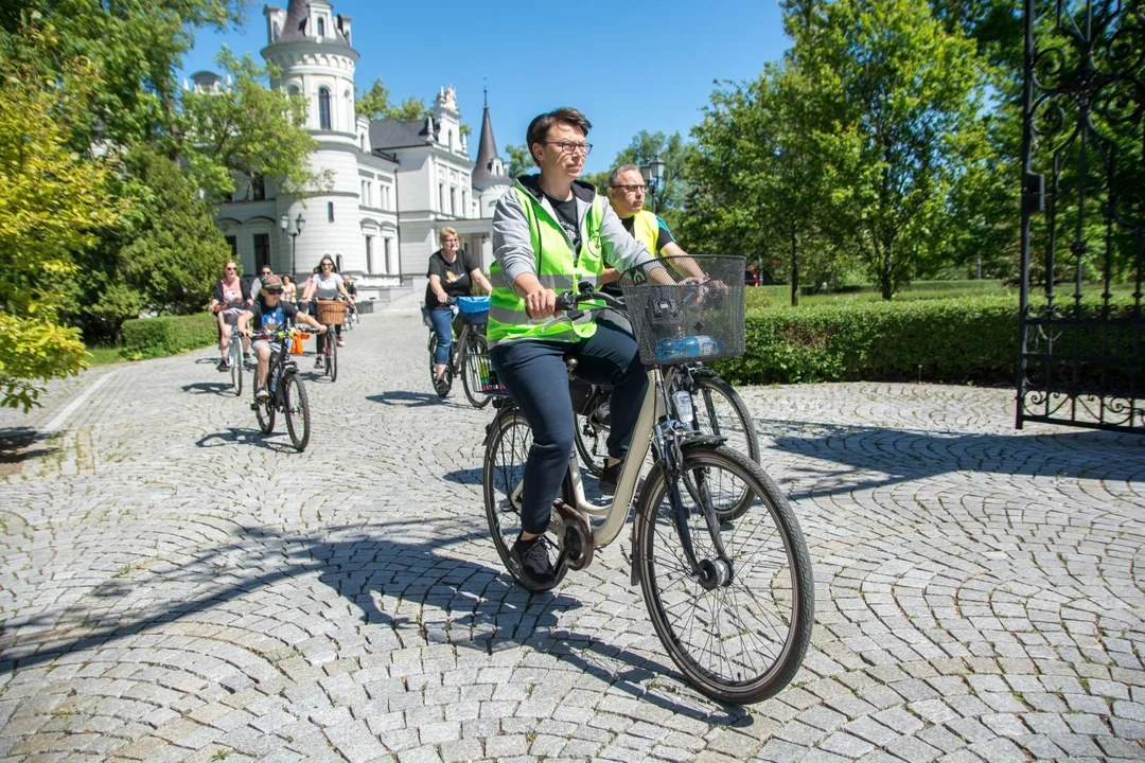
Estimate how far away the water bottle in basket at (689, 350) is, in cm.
278.9
